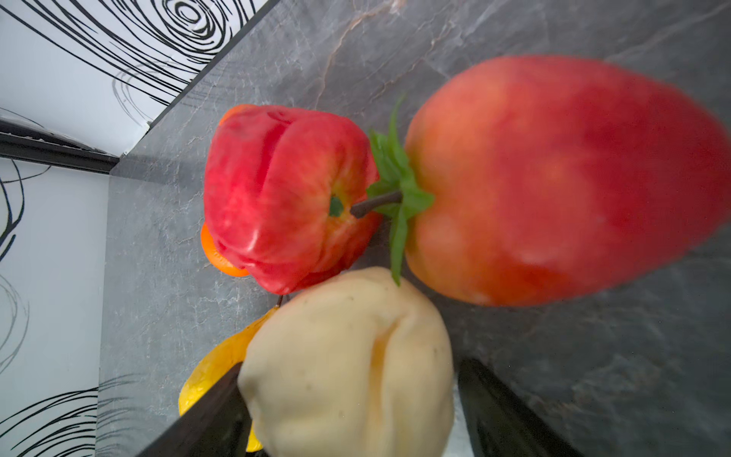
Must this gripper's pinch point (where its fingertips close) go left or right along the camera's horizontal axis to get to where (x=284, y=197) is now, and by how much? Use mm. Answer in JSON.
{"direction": "left", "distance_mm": 23}

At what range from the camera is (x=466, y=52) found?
10.5 cm

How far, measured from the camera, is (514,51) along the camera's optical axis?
0.309 feet

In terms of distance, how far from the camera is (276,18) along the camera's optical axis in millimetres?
187

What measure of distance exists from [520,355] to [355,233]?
0.070 m

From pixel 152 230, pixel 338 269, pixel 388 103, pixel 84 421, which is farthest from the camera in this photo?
pixel 84 421

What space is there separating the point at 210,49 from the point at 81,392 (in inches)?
23.84

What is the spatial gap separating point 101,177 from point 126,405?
41.5 centimetres

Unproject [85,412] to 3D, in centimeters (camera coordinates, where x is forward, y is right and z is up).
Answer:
(46.6, -49.9, -31.6)

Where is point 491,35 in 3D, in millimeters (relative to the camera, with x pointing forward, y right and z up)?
(99, 52, 70)

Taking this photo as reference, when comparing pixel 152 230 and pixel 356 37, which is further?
pixel 152 230

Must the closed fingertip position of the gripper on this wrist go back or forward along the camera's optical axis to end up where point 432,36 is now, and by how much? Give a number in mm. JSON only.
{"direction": "forward", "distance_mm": 19}

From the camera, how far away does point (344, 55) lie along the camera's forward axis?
0.145 metres

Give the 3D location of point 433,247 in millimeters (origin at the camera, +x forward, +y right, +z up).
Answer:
(62, 19, -5)

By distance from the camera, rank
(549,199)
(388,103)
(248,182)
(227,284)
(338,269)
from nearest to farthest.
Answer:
(549,199) → (248,182) → (338,269) → (388,103) → (227,284)

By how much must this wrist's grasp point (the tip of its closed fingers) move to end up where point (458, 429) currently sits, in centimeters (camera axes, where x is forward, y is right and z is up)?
(0.3, 3.8, -2.2)

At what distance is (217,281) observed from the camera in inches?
8.43

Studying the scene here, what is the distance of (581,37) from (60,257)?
2.382ft

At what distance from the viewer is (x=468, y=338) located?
9.8 cm

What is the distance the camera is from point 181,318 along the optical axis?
0.832 ft

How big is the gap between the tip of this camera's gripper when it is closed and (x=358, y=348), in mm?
40

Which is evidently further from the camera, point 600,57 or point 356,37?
point 356,37

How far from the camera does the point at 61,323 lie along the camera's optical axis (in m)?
0.454

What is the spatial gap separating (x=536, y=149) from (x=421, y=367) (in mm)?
54

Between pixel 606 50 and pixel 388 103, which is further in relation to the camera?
pixel 388 103

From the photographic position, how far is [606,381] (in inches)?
2.96

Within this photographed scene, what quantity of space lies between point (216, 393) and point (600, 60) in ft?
0.498
